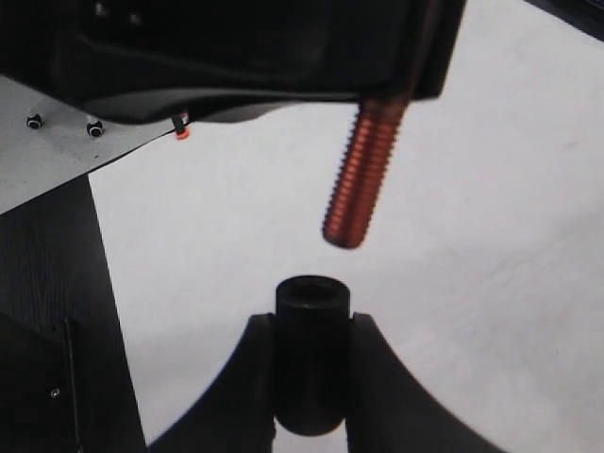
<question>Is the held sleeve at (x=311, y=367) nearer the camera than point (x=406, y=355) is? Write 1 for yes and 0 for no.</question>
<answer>1</answer>
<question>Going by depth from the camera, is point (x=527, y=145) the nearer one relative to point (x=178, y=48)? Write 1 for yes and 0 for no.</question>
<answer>0</answer>
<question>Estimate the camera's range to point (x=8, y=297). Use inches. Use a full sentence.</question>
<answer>Measured from the camera, point (x=8, y=297) is 21 in away.</answer>
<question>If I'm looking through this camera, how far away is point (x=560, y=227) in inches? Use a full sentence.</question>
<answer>From where the picture was taken, point (x=560, y=227) is about 16 in away.</answer>
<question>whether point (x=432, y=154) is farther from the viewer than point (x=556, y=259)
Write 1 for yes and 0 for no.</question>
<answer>1</answer>
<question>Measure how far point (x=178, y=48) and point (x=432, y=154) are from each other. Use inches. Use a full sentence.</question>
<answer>Point (x=432, y=154) lies at a distance from point (x=178, y=48) of about 18 in.</answer>
